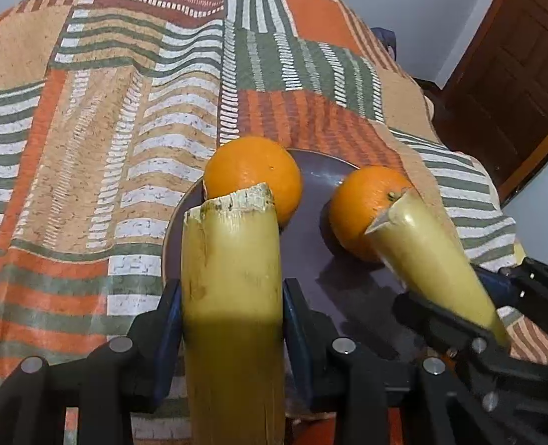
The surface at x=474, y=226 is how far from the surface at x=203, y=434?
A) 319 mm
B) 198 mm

A

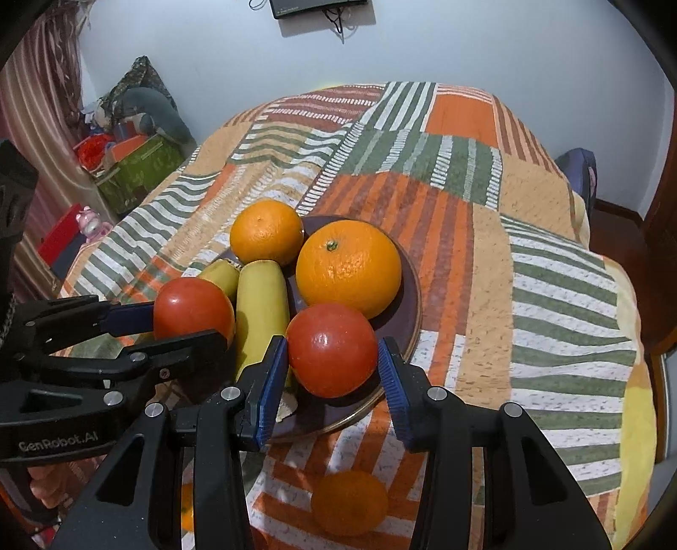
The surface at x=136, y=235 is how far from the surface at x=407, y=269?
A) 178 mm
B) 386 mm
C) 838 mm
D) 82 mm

B

